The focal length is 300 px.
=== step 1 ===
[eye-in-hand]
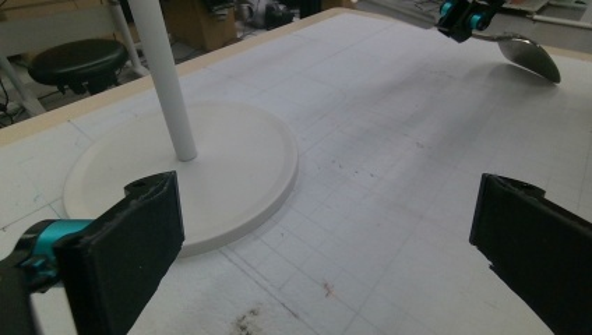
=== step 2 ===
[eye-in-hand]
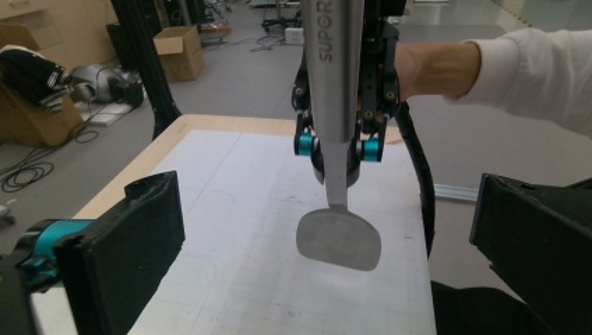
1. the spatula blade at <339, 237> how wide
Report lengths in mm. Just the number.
86
